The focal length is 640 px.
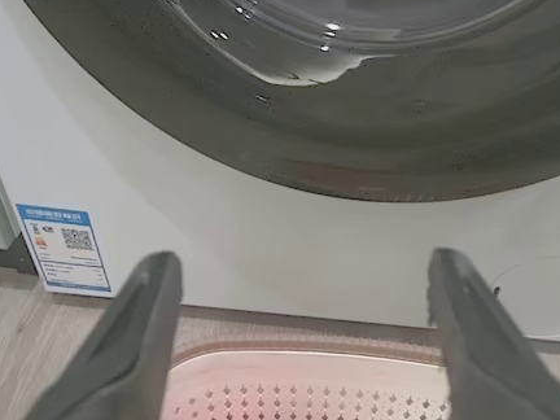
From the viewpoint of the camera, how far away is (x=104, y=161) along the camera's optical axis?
1.757 ft

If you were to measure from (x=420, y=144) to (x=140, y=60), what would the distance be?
0.194 m

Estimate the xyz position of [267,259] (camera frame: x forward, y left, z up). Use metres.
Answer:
(0.589, 0.011, -0.045)

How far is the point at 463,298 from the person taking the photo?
0.090 m

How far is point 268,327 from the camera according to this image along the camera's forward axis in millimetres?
661

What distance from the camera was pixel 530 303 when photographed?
0.576 metres

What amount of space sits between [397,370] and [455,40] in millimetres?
233

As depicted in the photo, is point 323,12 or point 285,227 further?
point 285,227

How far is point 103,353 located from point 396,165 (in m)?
0.372

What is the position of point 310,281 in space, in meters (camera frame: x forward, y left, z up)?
(0.601, -0.029, -0.067)

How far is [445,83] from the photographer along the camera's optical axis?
404 millimetres

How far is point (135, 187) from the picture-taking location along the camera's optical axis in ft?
1.810

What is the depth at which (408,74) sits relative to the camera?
1.337ft

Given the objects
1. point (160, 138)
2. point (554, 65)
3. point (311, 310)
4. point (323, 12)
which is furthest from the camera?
point (311, 310)

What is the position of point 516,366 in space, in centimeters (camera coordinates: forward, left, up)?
(7.7, -2.9, -1.9)

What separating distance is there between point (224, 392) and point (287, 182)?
0.535 ft

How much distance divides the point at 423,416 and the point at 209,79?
0.295m

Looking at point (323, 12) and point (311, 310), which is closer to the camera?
point (323, 12)

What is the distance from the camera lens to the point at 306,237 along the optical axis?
56.1cm

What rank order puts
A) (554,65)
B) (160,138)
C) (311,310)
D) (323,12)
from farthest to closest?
(311,310)
(160,138)
(323,12)
(554,65)

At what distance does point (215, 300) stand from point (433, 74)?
1.109 ft

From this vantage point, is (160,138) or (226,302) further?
(226,302)

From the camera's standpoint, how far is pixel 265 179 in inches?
19.00
